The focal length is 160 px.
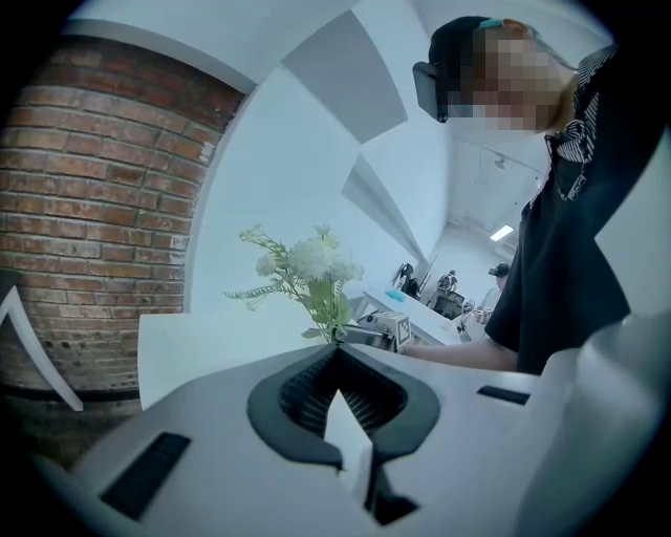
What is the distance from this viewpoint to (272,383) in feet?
0.198

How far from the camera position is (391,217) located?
1432mm

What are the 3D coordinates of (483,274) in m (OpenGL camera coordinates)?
(3.890, -0.197, -3.278)

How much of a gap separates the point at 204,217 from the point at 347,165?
0.516 meters

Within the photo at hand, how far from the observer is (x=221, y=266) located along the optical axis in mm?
405

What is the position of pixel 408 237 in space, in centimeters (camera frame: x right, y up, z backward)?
(97.4, 39.5, -200.6)

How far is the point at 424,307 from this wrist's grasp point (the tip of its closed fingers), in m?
1.884

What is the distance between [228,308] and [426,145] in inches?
67.27

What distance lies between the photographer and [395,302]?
139.4 cm

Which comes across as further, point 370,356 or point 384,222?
point 384,222

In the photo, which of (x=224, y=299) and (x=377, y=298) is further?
(x=377, y=298)

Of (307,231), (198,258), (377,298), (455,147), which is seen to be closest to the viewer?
(198,258)

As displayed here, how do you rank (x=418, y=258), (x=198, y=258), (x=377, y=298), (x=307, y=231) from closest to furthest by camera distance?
1. (x=198, y=258)
2. (x=307, y=231)
3. (x=377, y=298)
4. (x=418, y=258)

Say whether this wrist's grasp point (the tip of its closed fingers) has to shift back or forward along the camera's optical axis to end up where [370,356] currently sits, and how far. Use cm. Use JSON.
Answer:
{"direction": "back", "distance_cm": 2.3}

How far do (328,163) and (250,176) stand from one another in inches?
10.76

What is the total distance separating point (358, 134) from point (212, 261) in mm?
644

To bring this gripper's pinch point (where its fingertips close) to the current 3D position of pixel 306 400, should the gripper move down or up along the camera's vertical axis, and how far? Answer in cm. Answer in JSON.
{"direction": "down", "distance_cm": 2.1}

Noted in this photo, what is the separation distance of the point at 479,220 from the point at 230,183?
15.465ft

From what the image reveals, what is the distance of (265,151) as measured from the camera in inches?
13.41

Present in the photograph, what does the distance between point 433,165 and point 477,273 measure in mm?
3614

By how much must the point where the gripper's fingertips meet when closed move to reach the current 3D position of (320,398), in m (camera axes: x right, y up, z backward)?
(-0.018, -0.028, 0.028)

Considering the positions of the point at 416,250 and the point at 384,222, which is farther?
the point at 416,250

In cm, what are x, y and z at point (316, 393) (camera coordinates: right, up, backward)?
(-1.2, -7.6, -7.9)

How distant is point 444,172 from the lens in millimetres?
1694

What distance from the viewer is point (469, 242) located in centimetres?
353.9

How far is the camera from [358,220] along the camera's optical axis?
1070 mm

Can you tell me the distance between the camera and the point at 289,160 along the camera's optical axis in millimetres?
400
